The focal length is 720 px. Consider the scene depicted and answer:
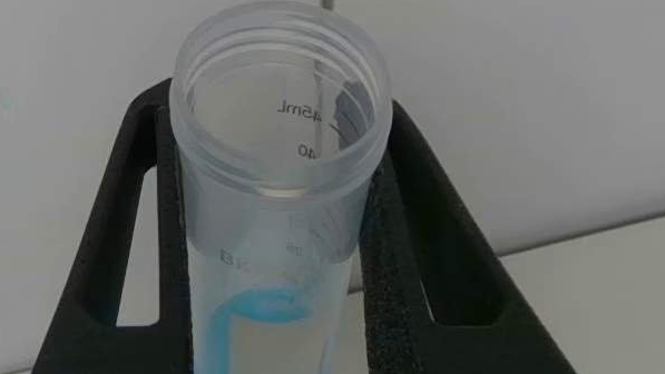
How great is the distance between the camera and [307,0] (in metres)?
0.284

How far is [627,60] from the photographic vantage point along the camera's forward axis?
37.1cm

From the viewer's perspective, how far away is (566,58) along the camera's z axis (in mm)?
355

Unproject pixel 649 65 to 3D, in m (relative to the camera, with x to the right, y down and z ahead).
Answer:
(0.153, -0.061, 0.379)

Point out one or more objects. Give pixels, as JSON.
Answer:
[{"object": "clear tube", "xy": [276, 199]}]

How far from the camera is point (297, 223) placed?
107 millimetres

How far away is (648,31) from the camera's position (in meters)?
0.361

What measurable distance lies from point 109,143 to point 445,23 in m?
0.152

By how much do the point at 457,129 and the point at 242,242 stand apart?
26.8 centimetres

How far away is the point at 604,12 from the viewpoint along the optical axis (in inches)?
13.43

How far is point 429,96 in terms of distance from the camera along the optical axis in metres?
0.343

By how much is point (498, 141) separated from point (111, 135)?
0.196 metres

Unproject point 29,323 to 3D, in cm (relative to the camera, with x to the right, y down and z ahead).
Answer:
(-15.7, 7.1, 35.8)

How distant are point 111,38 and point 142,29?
0.012m

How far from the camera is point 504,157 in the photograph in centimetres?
39.2
